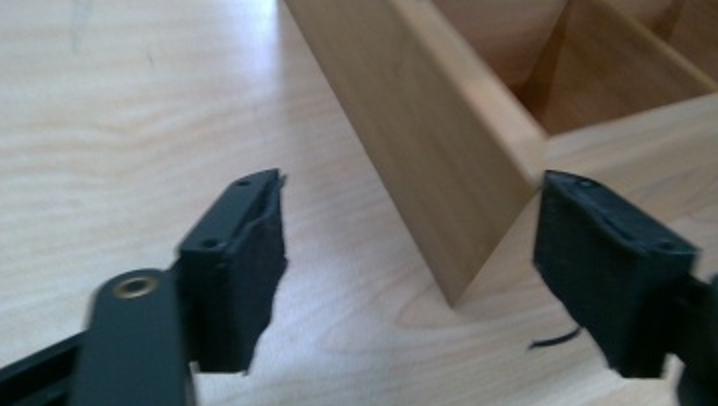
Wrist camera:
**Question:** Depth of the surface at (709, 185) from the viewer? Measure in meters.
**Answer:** about 0.171 m

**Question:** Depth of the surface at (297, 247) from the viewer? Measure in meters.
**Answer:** about 0.172 m

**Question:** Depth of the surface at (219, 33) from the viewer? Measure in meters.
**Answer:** about 0.242 m

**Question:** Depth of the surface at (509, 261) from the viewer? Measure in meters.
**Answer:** about 0.144 m

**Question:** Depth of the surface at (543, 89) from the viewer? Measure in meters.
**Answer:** about 0.214 m

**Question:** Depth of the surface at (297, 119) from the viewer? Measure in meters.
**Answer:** about 0.210 m

